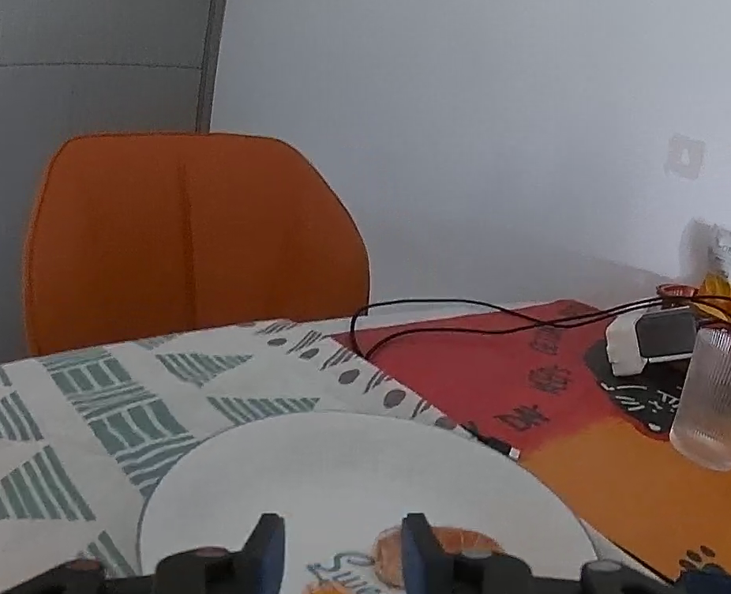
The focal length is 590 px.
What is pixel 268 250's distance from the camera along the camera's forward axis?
2.637 feet

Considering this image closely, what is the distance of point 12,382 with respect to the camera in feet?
1.20

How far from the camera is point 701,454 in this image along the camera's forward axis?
1.385 feet

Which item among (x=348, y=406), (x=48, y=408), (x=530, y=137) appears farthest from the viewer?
(x=530, y=137)

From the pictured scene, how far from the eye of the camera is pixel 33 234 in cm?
56.0

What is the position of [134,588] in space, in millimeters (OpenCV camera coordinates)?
(-40, 48, 85)

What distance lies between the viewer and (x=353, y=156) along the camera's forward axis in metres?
1.22

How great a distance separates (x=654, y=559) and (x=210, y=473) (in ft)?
0.87

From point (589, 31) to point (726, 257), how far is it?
0.39m

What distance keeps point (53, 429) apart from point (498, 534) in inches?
10.66

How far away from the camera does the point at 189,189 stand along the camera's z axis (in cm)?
75.2

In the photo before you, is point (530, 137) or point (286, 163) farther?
point (530, 137)

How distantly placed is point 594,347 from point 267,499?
1.596 feet

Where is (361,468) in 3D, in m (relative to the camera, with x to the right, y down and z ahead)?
(-0.002, 0.092, 0.310)

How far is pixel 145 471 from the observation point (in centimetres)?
30.2

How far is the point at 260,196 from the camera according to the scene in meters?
0.80

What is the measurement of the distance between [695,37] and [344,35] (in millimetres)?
750

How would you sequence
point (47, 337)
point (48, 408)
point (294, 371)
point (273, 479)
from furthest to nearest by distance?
1. point (47, 337)
2. point (294, 371)
3. point (48, 408)
4. point (273, 479)

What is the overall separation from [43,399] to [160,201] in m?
0.41

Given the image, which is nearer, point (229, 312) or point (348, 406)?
point (348, 406)

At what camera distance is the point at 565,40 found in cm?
82.1

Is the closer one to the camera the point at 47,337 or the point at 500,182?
the point at 47,337

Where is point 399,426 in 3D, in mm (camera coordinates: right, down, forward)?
(19, 73, 328)
